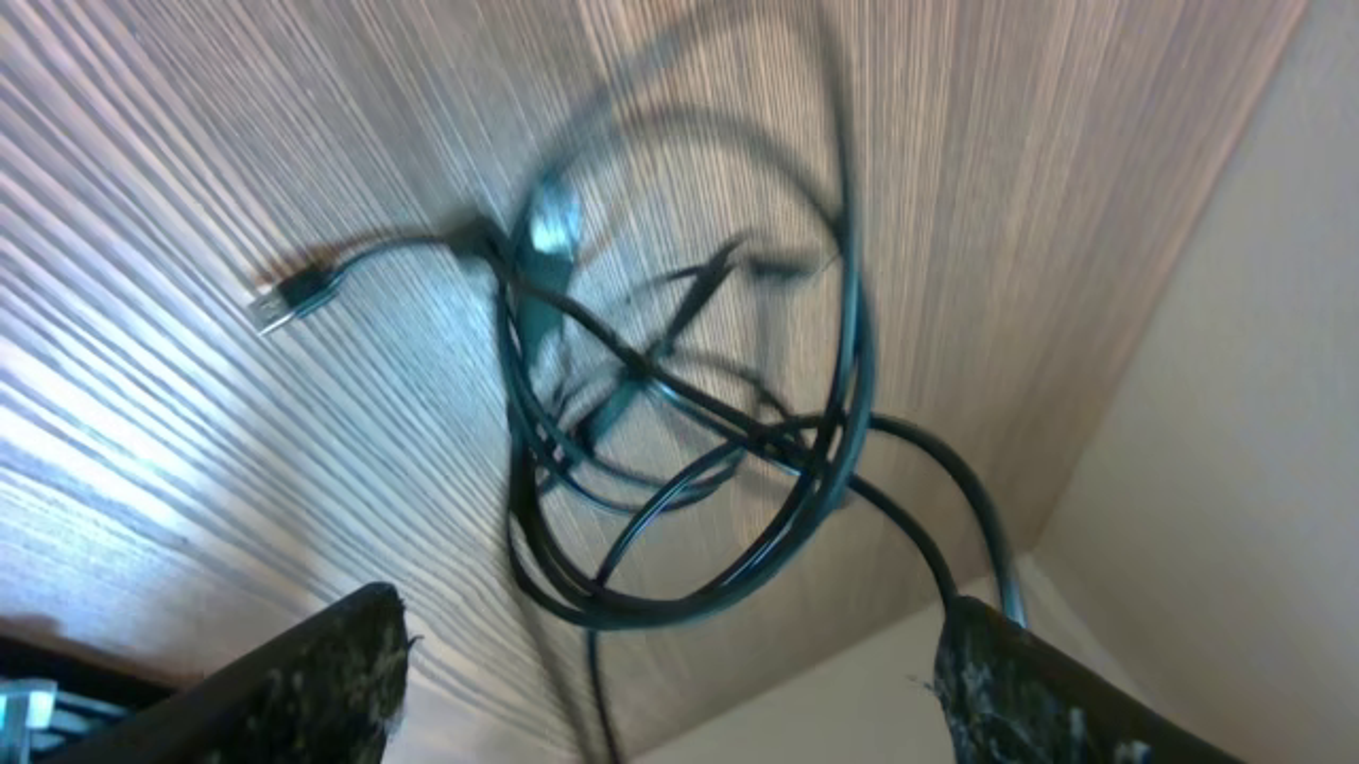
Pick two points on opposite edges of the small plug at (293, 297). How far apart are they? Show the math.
True span ≈ 3.4 cm
Opposite edges: (253, 319), (331, 277)
Span in the image = √((331 − 253)² + (319 − 277)²) = 89 px
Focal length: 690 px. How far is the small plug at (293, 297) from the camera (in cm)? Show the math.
Depth = focal length × true span ÷ span in the image = 690 × 3.4 ÷ 89 = 26.4 cm
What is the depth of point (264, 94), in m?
0.208
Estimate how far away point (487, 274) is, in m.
0.285
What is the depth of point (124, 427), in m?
0.267
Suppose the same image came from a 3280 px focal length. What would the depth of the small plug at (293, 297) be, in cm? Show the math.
Depth = focal length × true span ÷ span in the image = 3280 × 3.4 ÷ 89 = 125.3 cm
